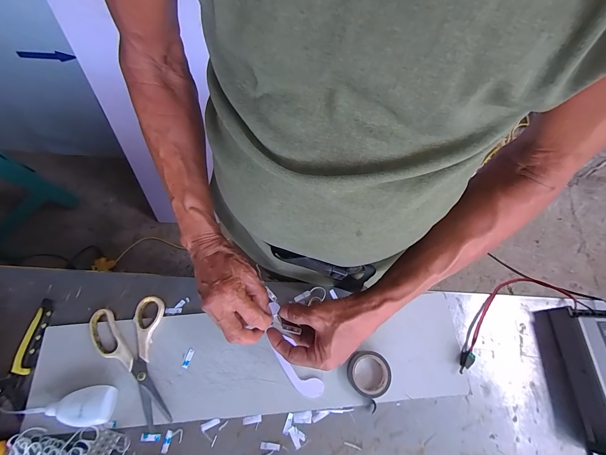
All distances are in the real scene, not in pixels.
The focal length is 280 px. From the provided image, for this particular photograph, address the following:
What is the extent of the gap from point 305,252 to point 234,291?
10.5 cm

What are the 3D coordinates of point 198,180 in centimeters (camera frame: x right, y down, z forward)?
(-13.5, -6.1, 36.8)

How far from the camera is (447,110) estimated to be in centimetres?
18.8

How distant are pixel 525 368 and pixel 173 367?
19.78 inches

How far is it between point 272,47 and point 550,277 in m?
1.540

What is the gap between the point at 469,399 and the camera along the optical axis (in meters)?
0.393

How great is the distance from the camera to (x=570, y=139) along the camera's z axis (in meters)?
0.224

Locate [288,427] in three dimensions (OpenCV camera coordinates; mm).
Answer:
(-20, 268, 379)

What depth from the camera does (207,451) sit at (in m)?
0.370

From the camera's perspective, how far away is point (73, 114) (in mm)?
1155

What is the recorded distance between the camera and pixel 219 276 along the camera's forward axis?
0.334 m

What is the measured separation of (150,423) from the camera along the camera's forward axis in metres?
0.373

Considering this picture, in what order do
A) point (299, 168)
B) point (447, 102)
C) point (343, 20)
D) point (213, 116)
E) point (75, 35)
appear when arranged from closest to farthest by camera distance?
point (343, 20), point (447, 102), point (299, 168), point (213, 116), point (75, 35)

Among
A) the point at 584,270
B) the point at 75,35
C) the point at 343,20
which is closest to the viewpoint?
the point at 343,20

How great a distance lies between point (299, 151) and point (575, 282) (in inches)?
61.53

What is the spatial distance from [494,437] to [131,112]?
125.4cm

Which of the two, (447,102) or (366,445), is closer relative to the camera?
(447,102)

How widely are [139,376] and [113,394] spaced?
35mm

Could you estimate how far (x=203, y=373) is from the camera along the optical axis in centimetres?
40.1

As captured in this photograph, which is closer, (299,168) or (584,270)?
(299,168)

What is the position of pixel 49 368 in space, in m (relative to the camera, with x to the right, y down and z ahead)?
(-0.357, 0.198, 0.400)

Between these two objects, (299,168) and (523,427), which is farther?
(523,427)

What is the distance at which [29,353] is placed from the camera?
40.5cm
